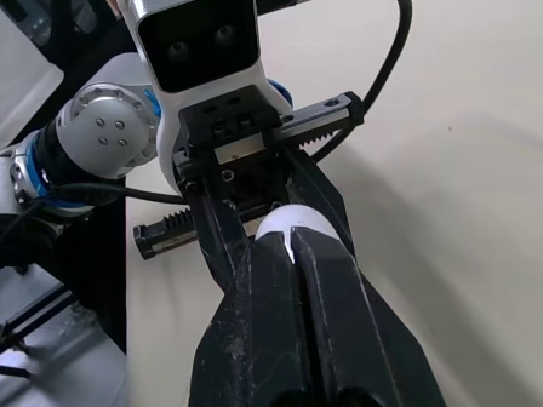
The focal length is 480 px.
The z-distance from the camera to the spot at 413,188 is 11.1 inches.
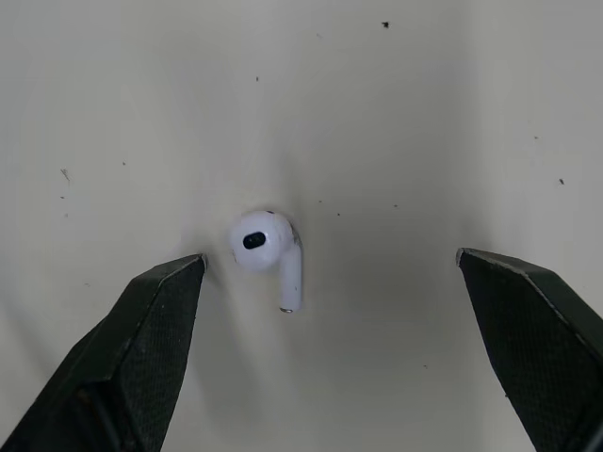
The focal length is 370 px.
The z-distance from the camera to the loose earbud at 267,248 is 4.0 inches.
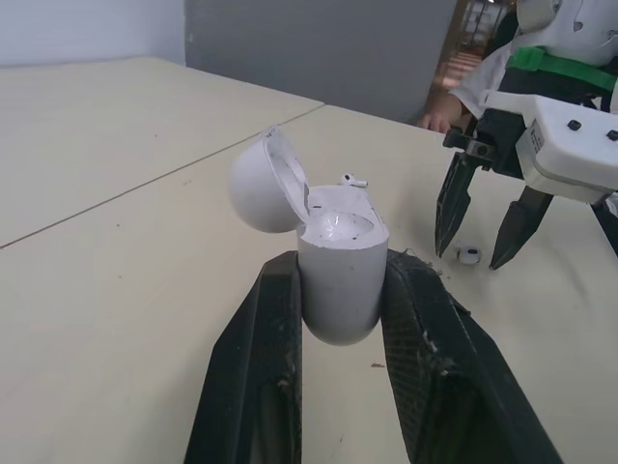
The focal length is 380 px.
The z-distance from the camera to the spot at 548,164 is 6.2 inches.
